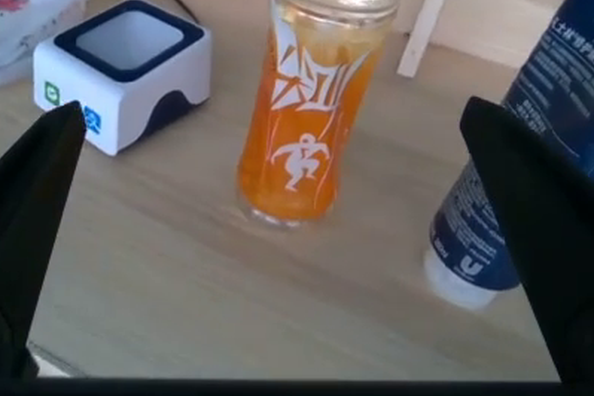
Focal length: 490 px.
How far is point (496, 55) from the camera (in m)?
0.531
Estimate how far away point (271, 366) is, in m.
0.254
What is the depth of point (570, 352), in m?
0.084
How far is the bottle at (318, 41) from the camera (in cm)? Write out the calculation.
True size ~ 5.9 cm
Opposite edges: (268, 33), (381, 52)
Size in pixels = sqrt((381 - 268)**2 + (52 - 33)**2) = 115 px
Distance = focal length * true size / size in pixels = 490 * 5.9 / 115 = 25.1 cm
